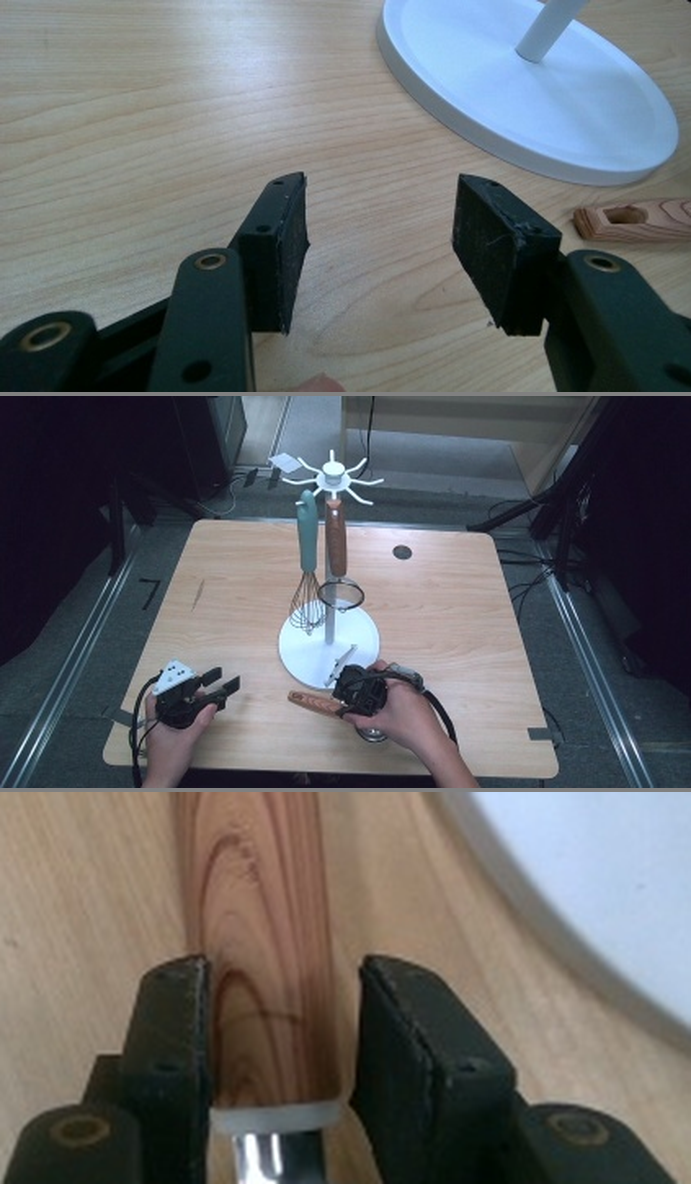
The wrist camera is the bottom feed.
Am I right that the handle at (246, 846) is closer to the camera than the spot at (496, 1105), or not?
no
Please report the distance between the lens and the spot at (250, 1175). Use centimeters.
About 9.1 centimeters.
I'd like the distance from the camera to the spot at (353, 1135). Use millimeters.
The spot at (353, 1135) sits about 107 millimeters away.
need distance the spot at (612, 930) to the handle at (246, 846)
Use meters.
0.057 meters
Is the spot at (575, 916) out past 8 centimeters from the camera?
yes
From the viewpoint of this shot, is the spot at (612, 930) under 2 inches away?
no
